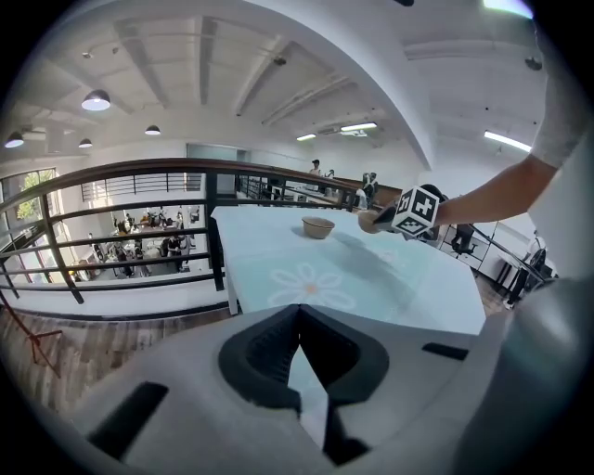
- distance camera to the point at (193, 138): 4.10 metres
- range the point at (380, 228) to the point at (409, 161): 4.85 metres
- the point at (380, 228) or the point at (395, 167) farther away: the point at (395, 167)
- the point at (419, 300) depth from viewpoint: 0.23 metres
